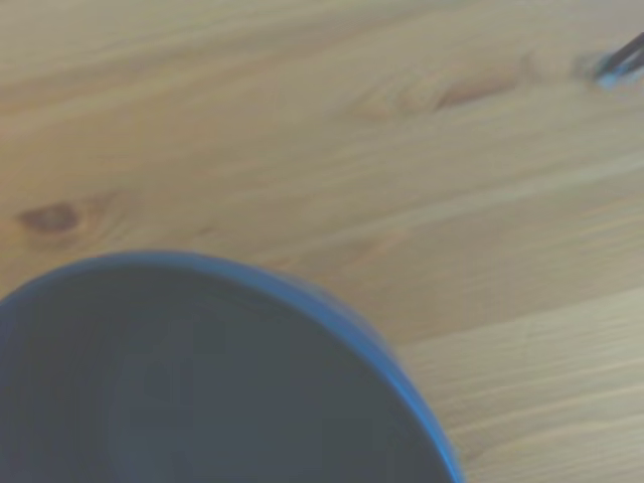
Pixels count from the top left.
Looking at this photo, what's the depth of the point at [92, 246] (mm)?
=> 254
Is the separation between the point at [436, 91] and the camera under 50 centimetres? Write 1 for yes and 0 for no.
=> 1
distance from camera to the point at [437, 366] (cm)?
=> 23.3
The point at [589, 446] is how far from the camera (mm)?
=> 224
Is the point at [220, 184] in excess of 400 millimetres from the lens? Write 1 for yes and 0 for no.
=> 0
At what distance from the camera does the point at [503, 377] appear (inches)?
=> 9.1
